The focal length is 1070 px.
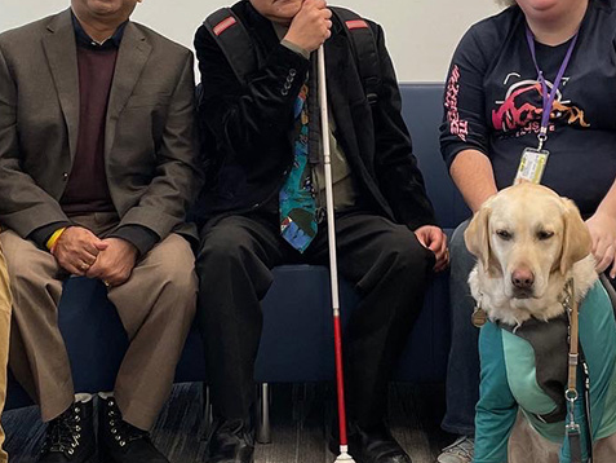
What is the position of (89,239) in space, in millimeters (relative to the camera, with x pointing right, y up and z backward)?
(-519, -20, -2565)

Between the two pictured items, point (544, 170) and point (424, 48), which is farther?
point (424, 48)

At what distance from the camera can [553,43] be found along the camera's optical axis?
9.19ft

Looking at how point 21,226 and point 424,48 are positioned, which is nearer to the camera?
point 21,226

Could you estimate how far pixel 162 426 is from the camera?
9.81 ft

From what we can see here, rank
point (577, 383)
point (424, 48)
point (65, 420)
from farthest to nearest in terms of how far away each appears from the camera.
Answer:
point (424, 48), point (65, 420), point (577, 383)

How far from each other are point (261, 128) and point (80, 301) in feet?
2.07

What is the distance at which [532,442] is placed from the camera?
7.73 ft

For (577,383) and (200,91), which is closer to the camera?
(577,383)

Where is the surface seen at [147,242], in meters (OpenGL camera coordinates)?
(-0.39, -0.03, -2.65)

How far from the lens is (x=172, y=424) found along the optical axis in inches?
118

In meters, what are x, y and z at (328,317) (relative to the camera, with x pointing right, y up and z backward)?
(0.05, -0.22, -2.74)

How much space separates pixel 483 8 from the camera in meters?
3.63

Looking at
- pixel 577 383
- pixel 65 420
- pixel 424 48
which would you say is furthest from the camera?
pixel 424 48

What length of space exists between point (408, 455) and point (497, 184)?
0.73 metres

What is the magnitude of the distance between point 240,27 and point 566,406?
1308 millimetres

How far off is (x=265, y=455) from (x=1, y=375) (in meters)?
0.73

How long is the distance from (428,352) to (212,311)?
23.8 inches

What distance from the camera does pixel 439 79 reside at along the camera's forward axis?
3.66m

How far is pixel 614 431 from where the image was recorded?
2.28 meters

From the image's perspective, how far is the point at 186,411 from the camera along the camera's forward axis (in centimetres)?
311

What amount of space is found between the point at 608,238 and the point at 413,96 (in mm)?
1055

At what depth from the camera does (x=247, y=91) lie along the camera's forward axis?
280 centimetres
